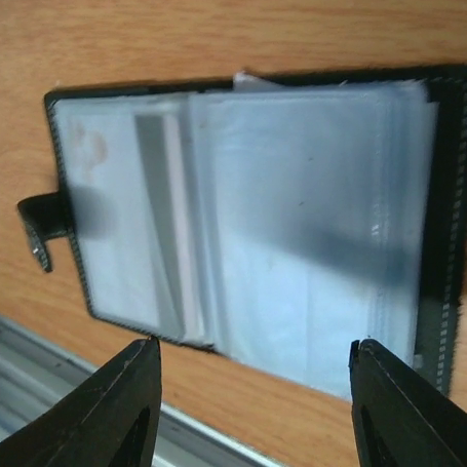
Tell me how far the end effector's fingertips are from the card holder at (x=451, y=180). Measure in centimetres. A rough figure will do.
About 7 centimetres.
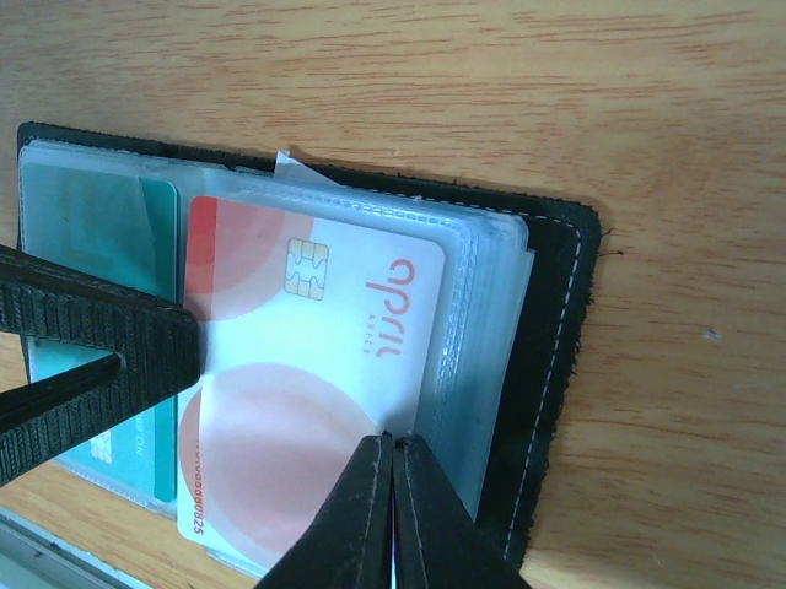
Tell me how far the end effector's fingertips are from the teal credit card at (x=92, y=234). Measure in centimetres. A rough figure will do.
About 9 centimetres.
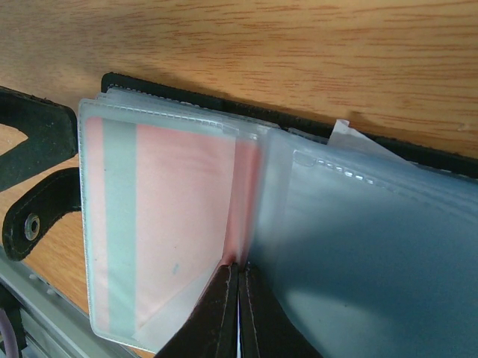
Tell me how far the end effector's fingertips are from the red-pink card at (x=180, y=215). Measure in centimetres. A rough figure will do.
About 3 centimetres.
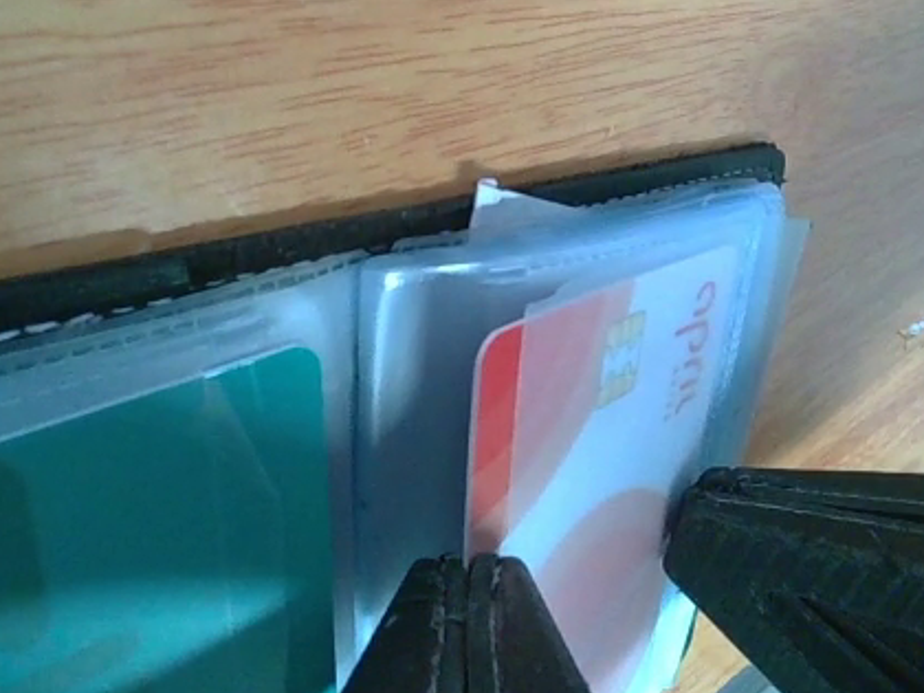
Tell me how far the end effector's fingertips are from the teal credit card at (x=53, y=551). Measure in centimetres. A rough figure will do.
About 5 centimetres.
